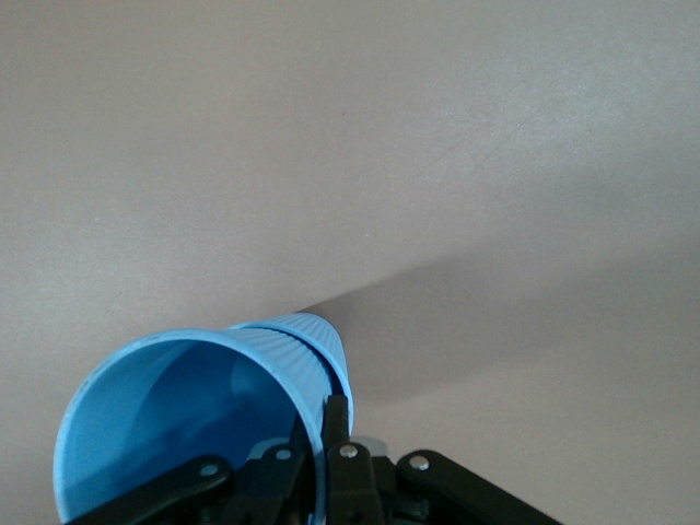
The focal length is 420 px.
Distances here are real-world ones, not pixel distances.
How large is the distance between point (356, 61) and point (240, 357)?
0.199m

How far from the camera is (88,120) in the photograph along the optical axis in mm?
292

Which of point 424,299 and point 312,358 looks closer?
point 312,358

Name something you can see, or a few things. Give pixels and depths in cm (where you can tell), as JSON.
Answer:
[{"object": "outer cup", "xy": [326, 337]}, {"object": "inner cup", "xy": [187, 416], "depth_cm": 19.2}]

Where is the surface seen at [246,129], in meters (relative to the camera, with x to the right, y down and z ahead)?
(-0.072, -0.091, 0.286)

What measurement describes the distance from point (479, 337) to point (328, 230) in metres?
0.127

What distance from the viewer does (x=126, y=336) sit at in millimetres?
308

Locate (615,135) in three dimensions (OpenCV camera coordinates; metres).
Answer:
(0.169, -0.083, 0.270)

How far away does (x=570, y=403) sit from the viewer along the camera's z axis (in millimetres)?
291

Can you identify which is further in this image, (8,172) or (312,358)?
(8,172)

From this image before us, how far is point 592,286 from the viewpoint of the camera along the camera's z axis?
28.2 centimetres

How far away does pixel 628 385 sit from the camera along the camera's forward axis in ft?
0.941

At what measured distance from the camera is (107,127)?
29.2 cm

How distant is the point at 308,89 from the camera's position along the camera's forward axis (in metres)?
0.280

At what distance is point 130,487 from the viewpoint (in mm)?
156

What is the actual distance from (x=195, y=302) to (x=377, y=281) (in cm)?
13.1

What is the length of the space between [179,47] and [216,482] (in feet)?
0.919
